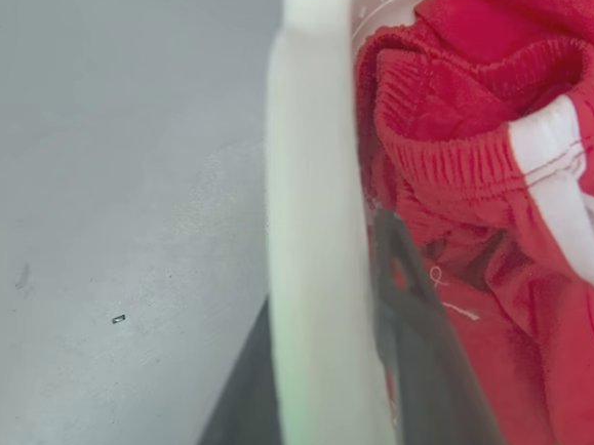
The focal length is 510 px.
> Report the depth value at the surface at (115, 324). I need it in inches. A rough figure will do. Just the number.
16
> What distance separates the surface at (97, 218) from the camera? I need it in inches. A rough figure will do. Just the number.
16
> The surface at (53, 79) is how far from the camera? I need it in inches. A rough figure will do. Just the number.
16
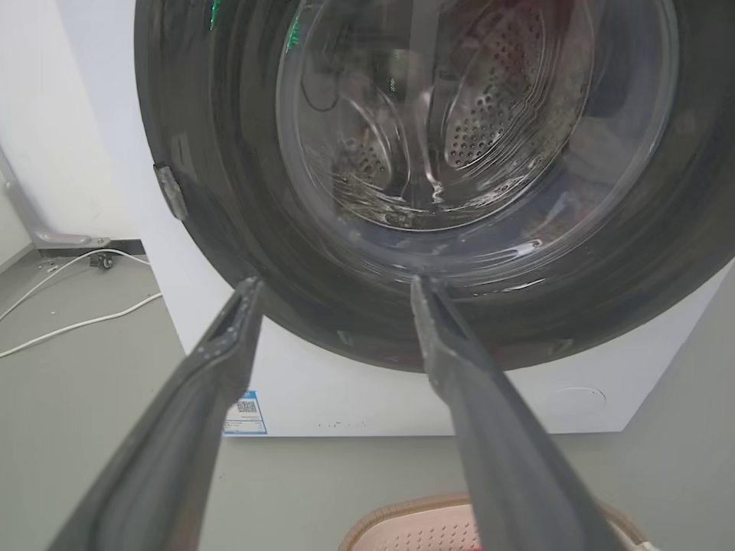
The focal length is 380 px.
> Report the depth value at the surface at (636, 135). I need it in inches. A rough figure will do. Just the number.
12
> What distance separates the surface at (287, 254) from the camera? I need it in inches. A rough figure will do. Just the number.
14
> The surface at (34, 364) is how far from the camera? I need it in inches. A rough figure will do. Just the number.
29
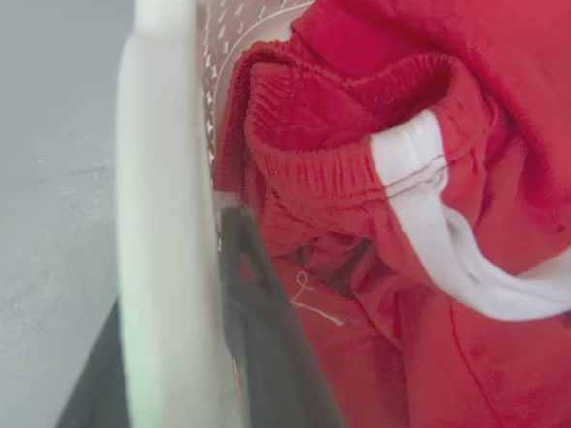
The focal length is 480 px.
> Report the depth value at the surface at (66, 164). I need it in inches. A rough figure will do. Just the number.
9
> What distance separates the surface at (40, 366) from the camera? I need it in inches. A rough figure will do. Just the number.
9
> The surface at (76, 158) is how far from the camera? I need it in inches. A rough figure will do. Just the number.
9
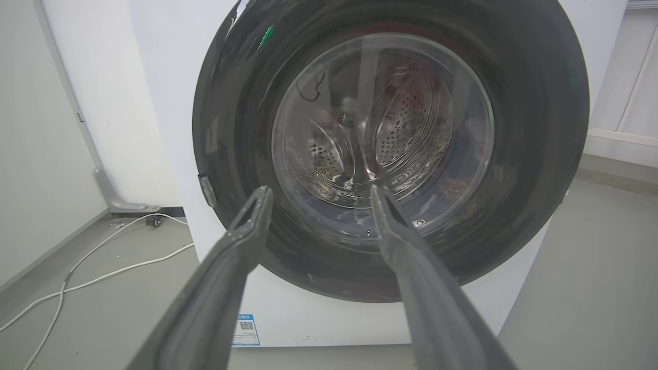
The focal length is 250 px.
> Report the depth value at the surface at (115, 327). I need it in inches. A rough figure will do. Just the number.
25
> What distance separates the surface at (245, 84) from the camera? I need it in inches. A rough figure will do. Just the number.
12
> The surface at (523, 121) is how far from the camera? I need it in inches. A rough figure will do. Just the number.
12
